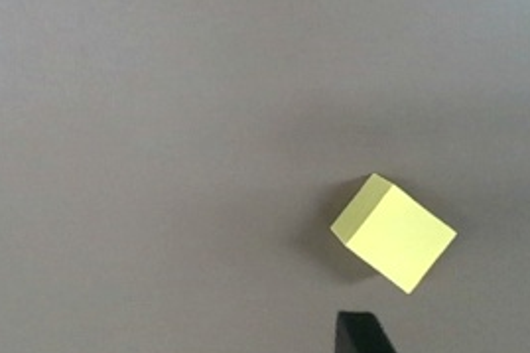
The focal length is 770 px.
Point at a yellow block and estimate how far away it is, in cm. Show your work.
Pixel: (385, 227)
Edges: (352, 202), (432, 263)
Apparent size = sqrt((432 - 352)^2 + (263 - 202)^2) = 101 px
True size ≈ 7.6 cm
Depth = focal length * true size / apparent size = 770 * 7.6 / 101 = 57.9 cm
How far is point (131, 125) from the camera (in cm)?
64.8
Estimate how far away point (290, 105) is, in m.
0.645
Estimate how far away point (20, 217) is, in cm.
65.1
